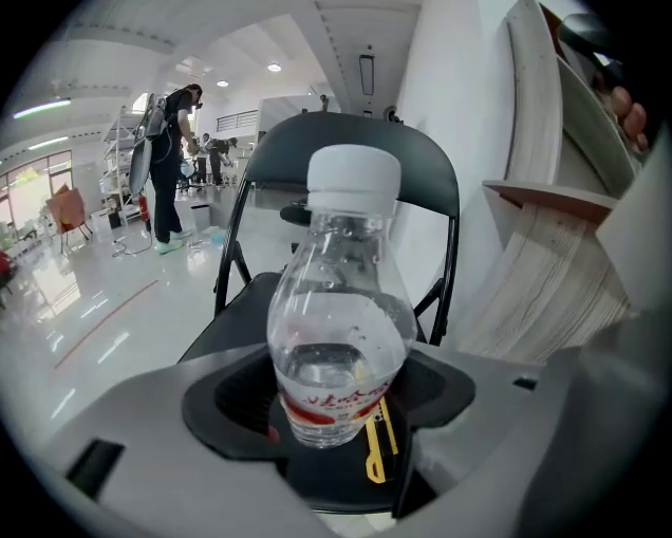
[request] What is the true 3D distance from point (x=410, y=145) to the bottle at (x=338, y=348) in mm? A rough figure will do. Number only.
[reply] 377
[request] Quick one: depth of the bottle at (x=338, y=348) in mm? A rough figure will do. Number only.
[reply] 53
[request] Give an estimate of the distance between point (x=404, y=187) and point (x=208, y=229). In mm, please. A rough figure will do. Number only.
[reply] 2083
